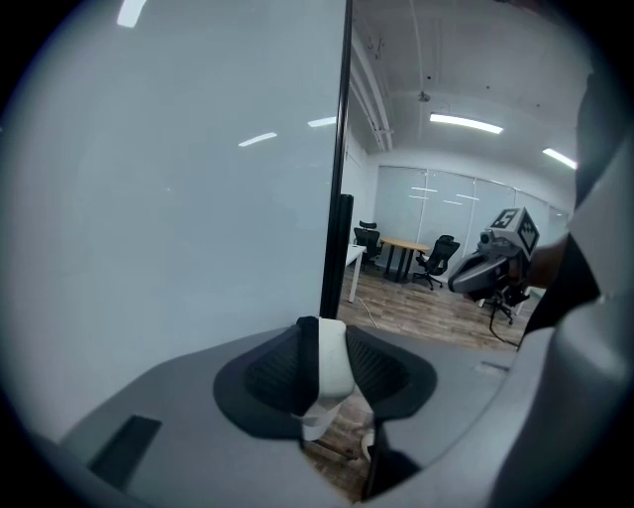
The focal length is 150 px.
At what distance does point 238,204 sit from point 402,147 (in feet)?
13.114

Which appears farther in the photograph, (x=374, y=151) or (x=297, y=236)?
(x=374, y=151)

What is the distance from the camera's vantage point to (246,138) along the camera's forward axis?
2.37 inches

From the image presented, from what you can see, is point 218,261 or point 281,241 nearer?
point 218,261

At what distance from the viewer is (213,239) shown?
0.197 feet

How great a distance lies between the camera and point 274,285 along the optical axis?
106 mm

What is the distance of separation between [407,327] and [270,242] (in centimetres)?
197.6

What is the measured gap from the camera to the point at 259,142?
0.067 meters

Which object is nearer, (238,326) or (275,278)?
(238,326)

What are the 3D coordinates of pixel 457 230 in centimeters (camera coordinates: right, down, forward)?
(302.3, -49.5, 257.8)

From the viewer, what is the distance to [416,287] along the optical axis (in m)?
2.532

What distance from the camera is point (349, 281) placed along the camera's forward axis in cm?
255.2

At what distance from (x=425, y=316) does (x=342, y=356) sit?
2.296m

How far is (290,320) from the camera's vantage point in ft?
0.446

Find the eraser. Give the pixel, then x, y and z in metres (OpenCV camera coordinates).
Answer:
(332, 356), at (0.009, 0.073, 0.093)

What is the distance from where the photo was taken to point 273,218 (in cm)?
9.2

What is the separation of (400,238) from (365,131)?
255.7cm

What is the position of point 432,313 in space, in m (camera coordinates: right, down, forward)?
(1.625, 0.860, 1.766)
